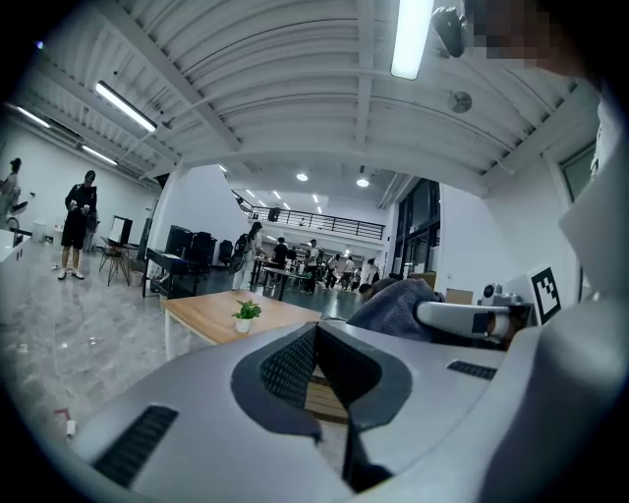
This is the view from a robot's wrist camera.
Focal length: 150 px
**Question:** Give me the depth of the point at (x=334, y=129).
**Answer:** 158 cm.

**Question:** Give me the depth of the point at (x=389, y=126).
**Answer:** 131 cm.

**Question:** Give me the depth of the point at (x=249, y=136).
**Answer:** 189 cm.

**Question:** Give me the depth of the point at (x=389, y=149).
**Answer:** 158 cm.

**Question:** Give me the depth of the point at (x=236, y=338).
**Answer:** 71 cm.

